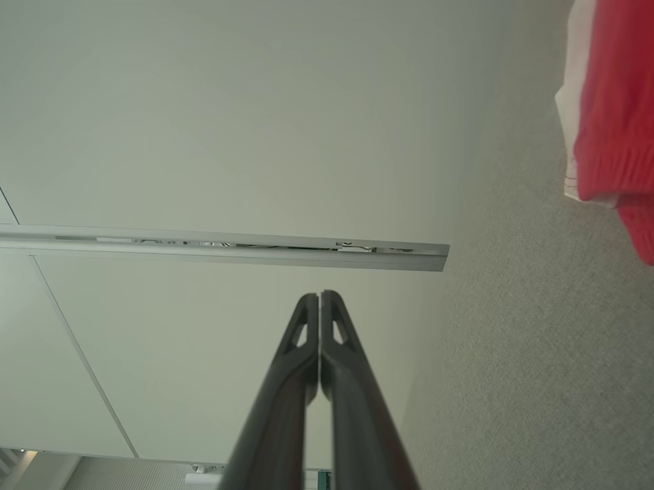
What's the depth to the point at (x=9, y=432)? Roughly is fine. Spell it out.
nine hundred ninety millimetres
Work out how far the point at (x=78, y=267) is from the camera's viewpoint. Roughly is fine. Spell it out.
seven hundred fifty-two millimetres
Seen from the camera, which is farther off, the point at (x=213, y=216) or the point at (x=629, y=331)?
the point at (x=213, y=216)
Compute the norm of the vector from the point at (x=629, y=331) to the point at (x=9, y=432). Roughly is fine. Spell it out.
one thousand five hundred sixty-seven millimetres
